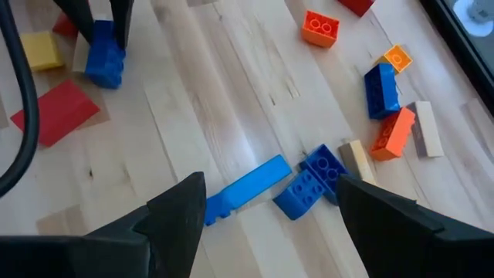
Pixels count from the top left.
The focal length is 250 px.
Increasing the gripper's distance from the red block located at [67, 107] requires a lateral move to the right.
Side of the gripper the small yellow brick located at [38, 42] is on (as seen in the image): left
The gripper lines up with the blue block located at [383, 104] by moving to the right.
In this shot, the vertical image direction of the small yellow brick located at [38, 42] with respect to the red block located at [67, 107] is up.
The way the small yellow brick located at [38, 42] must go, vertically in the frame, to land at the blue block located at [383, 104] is down.
